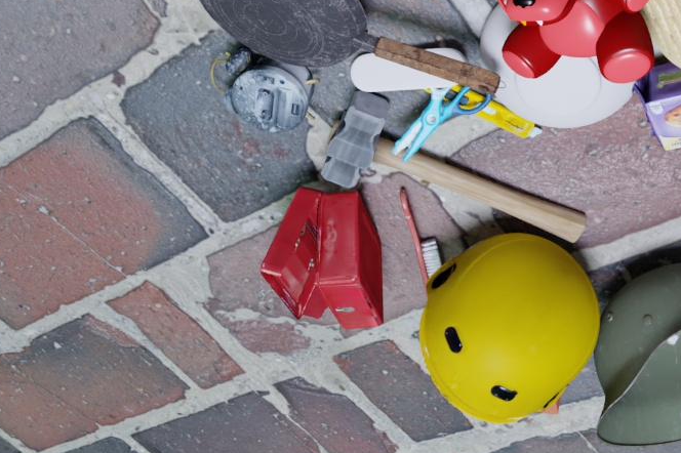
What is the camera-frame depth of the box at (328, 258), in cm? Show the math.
Opposite edges: (346, 190), (346, 329)
Physical size parallel to the image plane ≈ 16.9 cm
Size in the image = 329 - 190 = 139 px
Focal length ≈ 940 px
Distance = focal length × physical size / size in the image = 940 × 16.9 / 139 = 114.3 cm
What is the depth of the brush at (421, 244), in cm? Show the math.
Opposite edges: (401, 187), (426, 281)
Physical size parallel to the image plane ≈ 12.4 cm
Size in the image = √((426 - 401)² + (281 - 187)²) = 97 px
Distance = focal length × physical size / size in the image = 940 × 12.4 / 97 = 120.2 cm
